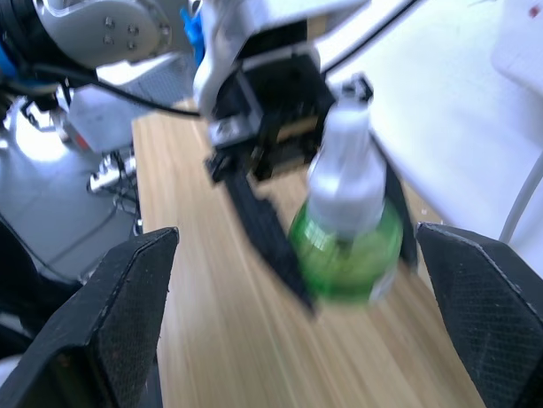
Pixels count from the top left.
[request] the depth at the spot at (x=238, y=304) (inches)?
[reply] 14.1
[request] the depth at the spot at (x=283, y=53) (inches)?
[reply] 5.9
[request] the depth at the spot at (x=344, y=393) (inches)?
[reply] 11.3
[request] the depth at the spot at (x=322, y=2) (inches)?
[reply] 4.5
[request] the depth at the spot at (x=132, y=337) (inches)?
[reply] 2.8
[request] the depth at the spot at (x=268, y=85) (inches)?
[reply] 5.8
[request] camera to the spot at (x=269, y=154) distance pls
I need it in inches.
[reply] 6.4
